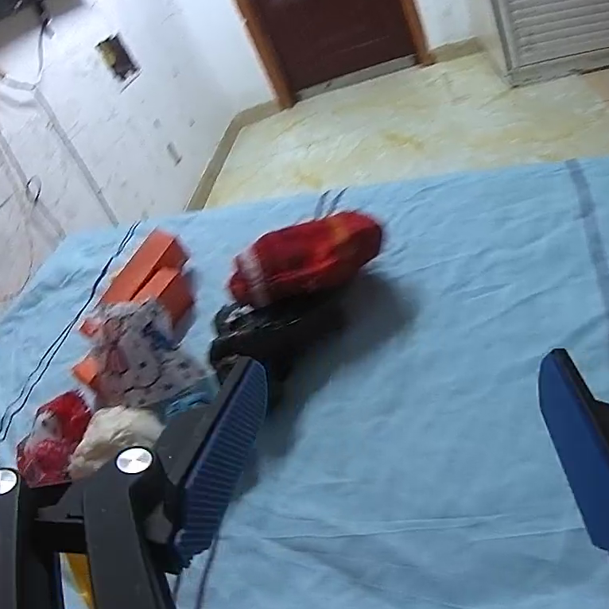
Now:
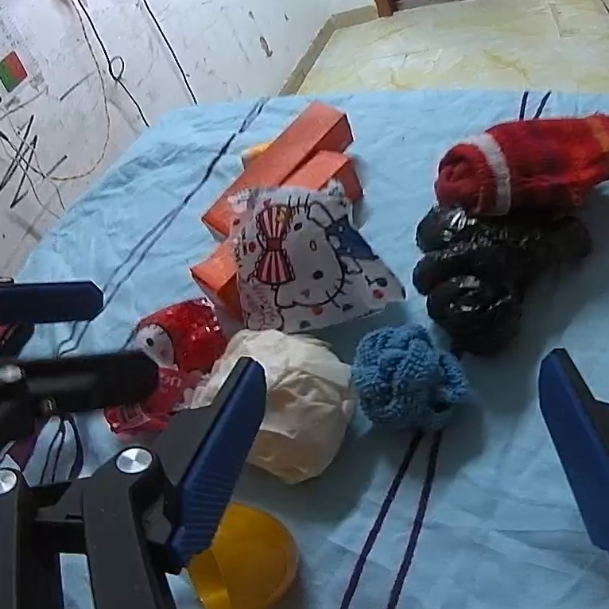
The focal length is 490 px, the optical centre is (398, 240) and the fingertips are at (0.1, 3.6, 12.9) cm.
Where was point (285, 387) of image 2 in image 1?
[116, 442]
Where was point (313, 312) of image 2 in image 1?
[145, 392]
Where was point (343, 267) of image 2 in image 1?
[158, 358]
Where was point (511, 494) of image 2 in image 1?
[275, 511]
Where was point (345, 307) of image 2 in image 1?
[166, 387]
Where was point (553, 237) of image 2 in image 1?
[310, 316]
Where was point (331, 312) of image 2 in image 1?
[157, 391]
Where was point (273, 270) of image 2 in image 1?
[115, 365]
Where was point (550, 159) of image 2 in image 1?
[295, 257]
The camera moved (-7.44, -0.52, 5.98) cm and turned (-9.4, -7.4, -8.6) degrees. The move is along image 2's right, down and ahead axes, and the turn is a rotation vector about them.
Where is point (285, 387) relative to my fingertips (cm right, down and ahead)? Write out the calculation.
Match in image 1: (116, 442)
Lens distortion: too large to triangulate
Estimated depth: about 14.4 cm
Right of the camera: about -3.5 cm
Down from the camera: about 4.5 cm
From the fingertips = (right, down, depth) - fingertips = (-3.5, 4.5, 14.4) - (0.1, 3.6, 12.9) = (-3.6, 0.9, 1.5) cm
Between the fingers? maybe
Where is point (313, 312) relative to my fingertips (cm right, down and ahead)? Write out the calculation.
Match in image 1: (145, 392)
Lens distortion: too large to triangulate
Estimated depth: about 18.0 cm
Right of the camera = (x - centre x) * depth / focal length = (313 - 398) * 18.0 / 490 = -3.1 cm
Down from the camera = (y - centre y) * depth / focal length = (312 - 240) * 18.0 / 490 = 2.6 cm
From the fingertips = (right, down, depth) - fingertips = (-3.1, 2.6, 18.0) - (0.1, 3.6, 12.9) = (-3.2, -1.0, 5.1) cm
Between the fingers? no
